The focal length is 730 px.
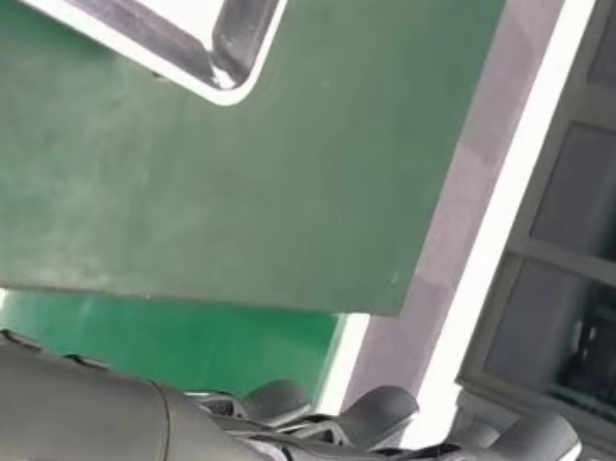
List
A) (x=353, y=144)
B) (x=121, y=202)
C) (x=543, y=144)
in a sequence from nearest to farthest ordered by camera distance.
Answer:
(x=121, y=202), (x=353, y=144), (x=543, y=144)

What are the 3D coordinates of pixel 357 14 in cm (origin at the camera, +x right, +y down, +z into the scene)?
(3.5, -15.0, 51.3)

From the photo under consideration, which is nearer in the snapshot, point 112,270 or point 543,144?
point 112,270

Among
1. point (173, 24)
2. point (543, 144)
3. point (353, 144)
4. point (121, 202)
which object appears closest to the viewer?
point (173, 24)

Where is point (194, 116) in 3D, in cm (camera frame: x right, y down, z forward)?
(-6.3, -6.5, 42.8)

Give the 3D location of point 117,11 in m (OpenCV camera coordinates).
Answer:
(-0.065, -0.076, 0.265)

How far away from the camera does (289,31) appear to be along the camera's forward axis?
46.7cm

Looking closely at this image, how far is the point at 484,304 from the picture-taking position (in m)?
2.544

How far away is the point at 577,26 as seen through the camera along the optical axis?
2340mm

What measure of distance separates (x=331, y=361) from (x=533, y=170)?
1905 millimetres

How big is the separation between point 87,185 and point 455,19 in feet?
1.185

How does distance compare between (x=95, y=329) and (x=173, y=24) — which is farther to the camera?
(x=95, y=329)

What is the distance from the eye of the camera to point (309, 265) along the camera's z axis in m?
0.561

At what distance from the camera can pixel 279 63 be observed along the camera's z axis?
1.537 ft

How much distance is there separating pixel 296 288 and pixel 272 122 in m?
0.136

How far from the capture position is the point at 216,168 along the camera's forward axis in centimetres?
45.5

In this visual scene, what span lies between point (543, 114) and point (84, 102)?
2.200 metres

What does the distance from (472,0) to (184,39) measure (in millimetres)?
397

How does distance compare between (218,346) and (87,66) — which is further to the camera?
(218,346)

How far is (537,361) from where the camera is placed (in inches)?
99.25

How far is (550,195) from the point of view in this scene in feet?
8.262

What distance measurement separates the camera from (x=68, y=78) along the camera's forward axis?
14.21 inches

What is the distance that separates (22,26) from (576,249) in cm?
239.7
